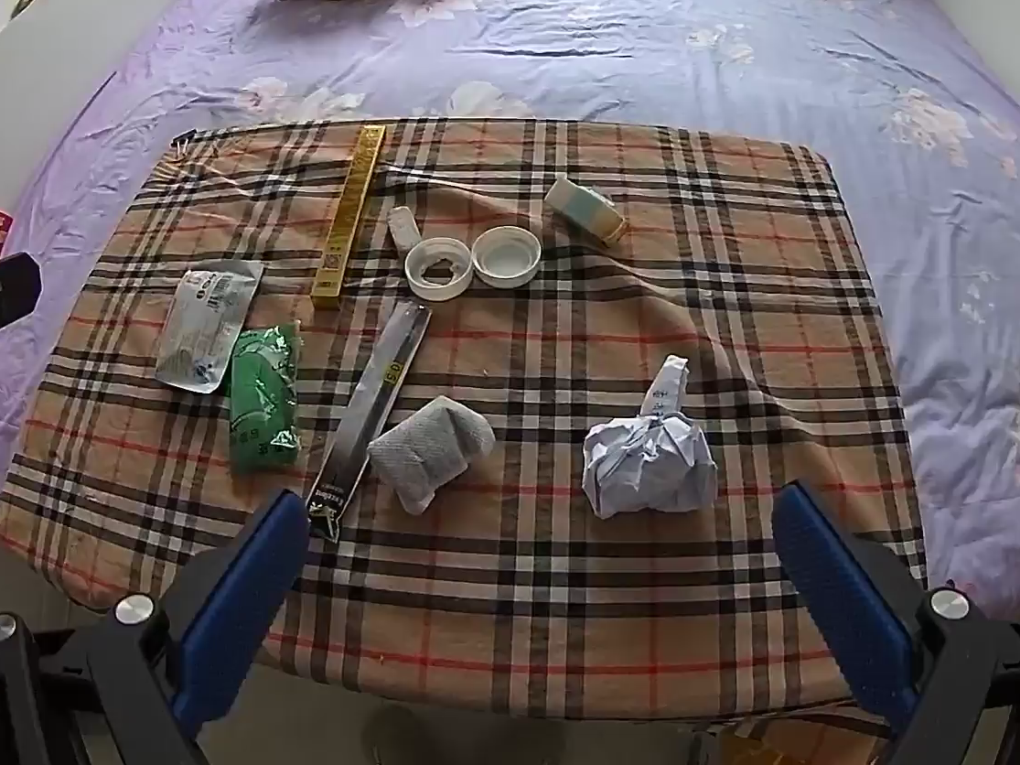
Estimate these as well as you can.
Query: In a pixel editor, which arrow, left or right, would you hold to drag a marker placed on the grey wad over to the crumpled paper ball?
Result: right
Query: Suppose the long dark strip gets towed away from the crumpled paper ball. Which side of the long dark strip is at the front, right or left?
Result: left
